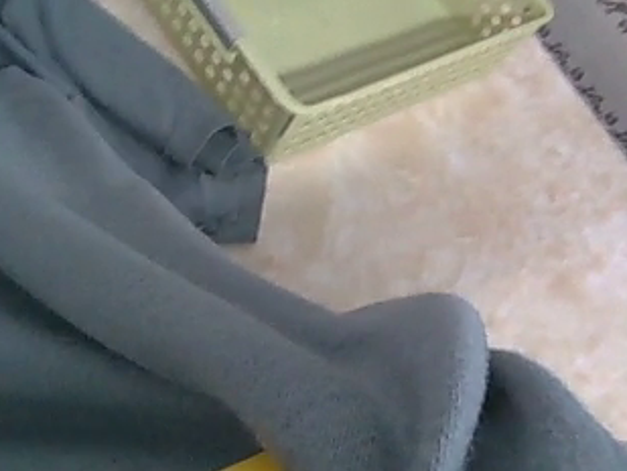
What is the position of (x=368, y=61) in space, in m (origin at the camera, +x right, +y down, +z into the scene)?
(0.045, -0.143, 0.647)

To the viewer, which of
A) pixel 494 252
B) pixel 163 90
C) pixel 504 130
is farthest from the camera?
pixel 504 130

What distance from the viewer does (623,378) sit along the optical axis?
23.20 inches

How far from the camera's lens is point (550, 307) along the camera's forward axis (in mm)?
596

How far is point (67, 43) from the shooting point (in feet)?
1.703

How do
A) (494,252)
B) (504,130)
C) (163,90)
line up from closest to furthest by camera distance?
(163,90) → (494,252) → (504,130)

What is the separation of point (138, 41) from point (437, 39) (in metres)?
0.281

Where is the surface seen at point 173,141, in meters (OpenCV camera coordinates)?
(-0.088, -0.060, 0.512)

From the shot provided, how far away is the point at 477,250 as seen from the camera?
598mm

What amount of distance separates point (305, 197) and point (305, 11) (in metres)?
0.179

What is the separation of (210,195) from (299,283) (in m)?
0.080

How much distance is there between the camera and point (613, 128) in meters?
0.795

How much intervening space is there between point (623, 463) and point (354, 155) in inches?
20.95

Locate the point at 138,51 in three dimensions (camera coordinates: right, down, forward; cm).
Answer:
(-11.4, -12.1, 52.9)

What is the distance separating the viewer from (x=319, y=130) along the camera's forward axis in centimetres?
55.4

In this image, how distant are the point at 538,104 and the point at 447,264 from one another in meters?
0.217

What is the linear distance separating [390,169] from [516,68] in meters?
0.206

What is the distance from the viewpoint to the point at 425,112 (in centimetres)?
64.7

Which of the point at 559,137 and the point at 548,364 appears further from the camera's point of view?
the point at 559,137

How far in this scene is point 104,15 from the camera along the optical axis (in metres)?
0.529

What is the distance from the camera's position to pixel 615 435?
56.1 centimetres
